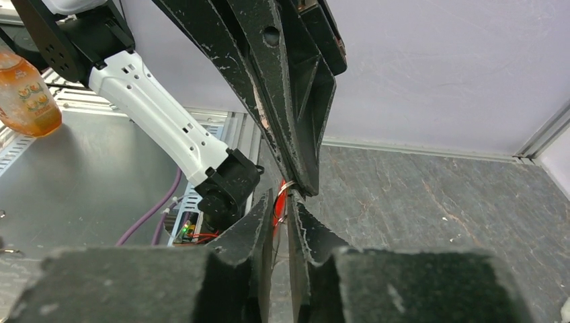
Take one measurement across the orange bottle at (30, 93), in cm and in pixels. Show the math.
Actual span ≈ 14.1 cm
Edge pixels: (30, 64), (30, 135)
Span in pixels = 135 - 64 = 71 px
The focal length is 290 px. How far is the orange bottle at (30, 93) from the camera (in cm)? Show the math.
Distance from the camera = focal length × actual span / span in pixels = 290 × 14.1 / 71 = 57.6 cm
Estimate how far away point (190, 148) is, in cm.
39.5
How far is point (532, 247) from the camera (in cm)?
54.6
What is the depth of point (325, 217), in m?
0.544
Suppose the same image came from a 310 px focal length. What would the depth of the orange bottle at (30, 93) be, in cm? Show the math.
Distance from the camera = focal length × actual span / span in pixels = 310 × 14.1 / 71 = 61.6 cm
